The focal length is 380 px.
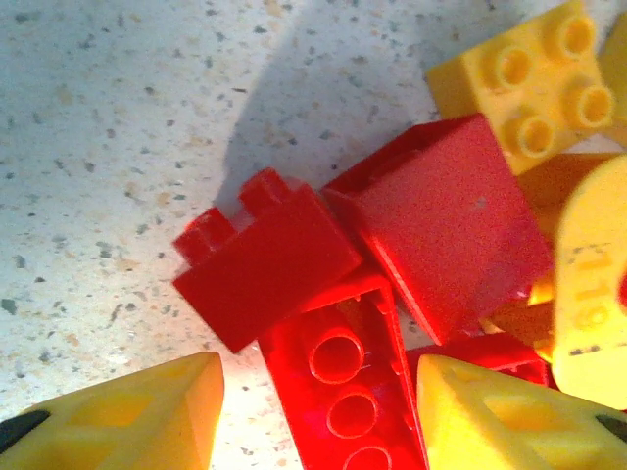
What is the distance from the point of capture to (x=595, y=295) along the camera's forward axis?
0.280ft

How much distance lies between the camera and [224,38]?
3.59 inches

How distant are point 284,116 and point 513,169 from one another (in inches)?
2.24

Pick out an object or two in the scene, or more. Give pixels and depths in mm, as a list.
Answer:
- upside-down red brick [338,393]: 91 mm

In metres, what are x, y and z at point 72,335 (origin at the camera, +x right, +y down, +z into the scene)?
(-0.063, 0.026, 0.098)

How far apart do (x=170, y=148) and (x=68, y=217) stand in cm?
3.0

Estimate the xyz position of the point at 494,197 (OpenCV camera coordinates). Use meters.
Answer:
(0.036, -0.007, 0.076)

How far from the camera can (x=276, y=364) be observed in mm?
90

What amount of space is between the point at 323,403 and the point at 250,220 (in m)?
0.05

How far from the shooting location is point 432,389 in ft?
0.27

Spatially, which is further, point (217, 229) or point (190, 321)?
point (190, 321)

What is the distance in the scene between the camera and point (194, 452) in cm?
7.5

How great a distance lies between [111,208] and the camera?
94 mm

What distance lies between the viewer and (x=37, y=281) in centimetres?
9.4

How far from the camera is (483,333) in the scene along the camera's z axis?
113mm
